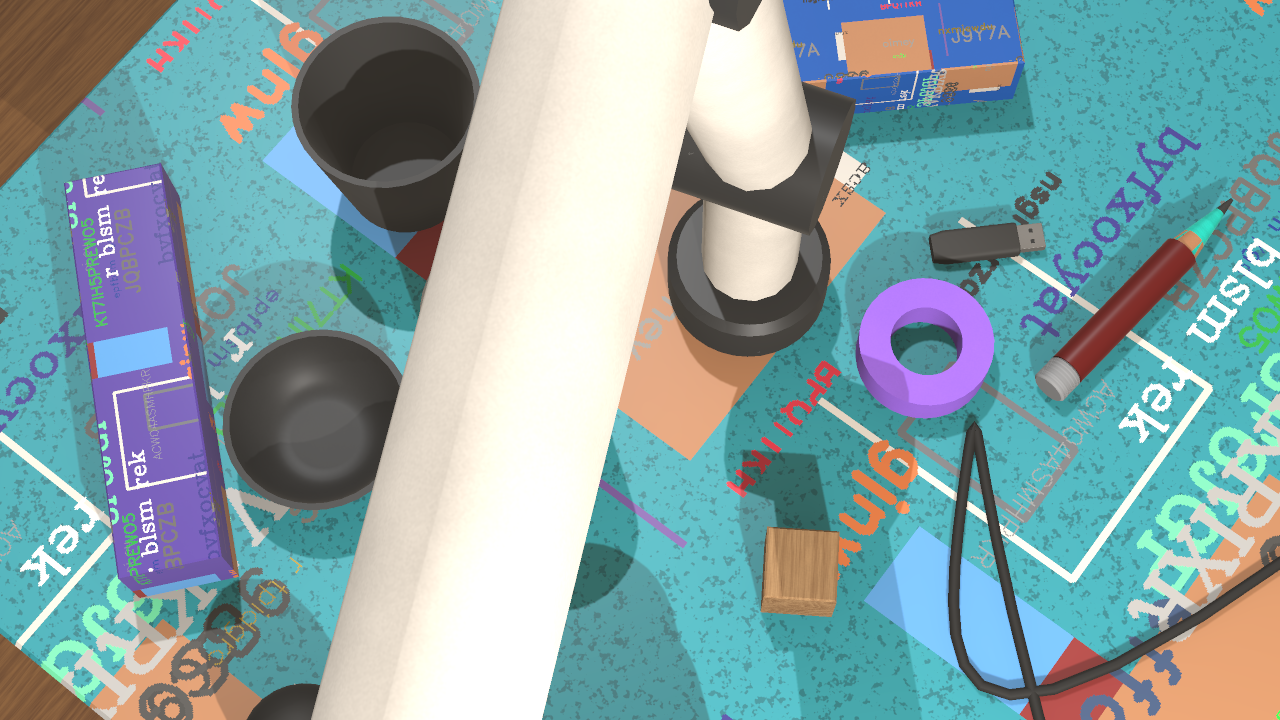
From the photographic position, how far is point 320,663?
2.934 feet

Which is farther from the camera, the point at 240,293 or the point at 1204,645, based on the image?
the point at 240,293

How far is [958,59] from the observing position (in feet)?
3.091

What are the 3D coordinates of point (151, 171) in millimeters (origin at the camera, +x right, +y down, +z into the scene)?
(-219, -85, 929)

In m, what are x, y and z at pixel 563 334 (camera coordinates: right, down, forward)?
(-0.014, -0.005, 0.389)

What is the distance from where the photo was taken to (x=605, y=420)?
0.398 metres

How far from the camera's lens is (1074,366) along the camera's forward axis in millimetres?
916

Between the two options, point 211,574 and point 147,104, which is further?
point 147,104

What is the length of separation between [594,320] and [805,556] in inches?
19.56

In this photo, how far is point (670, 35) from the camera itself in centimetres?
40.6

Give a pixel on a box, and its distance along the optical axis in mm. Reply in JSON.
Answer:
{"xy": [149, 382], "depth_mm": 896}

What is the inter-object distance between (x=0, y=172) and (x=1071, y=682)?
1.156 metres

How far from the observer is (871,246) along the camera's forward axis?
3.129 feet

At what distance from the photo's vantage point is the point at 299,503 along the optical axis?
2.916 feet

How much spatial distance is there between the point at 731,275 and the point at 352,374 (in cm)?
17.8

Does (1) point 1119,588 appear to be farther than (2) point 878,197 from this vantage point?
No

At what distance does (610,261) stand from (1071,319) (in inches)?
22.88

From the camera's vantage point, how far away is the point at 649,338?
94.1 centimetres
